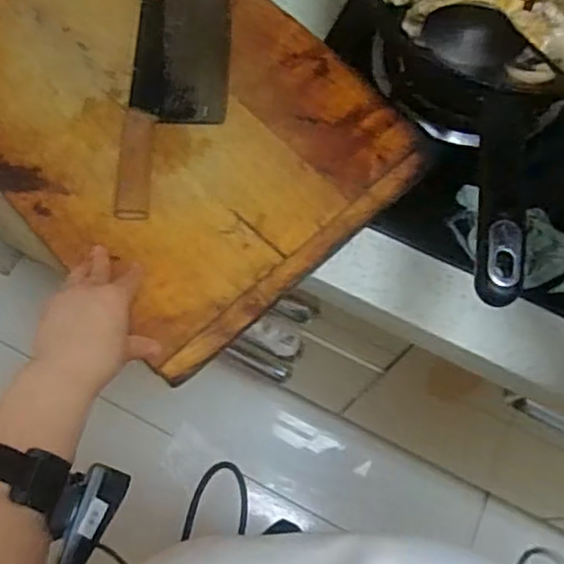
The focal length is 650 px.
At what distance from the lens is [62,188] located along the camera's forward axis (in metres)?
0.608

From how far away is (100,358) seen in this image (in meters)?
0.459

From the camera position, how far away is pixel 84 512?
436 millimetres

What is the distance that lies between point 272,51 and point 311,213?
0.618 ft

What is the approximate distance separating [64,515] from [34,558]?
36 mm

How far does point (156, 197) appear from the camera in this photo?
62.1cm

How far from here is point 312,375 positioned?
4.246ft

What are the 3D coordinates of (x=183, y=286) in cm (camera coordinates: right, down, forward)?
(-9.2, 0.4, 59.3)

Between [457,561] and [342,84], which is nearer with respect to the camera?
[457,561]

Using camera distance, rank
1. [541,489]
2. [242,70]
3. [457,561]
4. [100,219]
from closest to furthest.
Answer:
[457,561]
[100,219]
[242,70]
[541,489]

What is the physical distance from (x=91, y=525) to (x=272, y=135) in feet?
1.272

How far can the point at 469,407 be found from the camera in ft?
4.669

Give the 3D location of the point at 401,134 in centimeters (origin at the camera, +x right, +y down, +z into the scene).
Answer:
(11.8, -14.9, 66.0)

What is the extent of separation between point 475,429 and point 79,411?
1.137 metres

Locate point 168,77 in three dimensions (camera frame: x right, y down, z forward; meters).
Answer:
(-0.122, -0.217, 0.670)

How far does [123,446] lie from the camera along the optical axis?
1.436 meters

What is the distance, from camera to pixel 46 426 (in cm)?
42.2

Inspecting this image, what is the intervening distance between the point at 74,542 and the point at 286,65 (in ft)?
1.589

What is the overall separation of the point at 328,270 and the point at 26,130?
0.335 metres

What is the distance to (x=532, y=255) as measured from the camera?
2.087 ft

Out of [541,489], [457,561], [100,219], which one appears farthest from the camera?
[541,489]

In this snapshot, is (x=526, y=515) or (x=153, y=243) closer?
(x=153, y=243)

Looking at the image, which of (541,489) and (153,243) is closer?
(153,243)
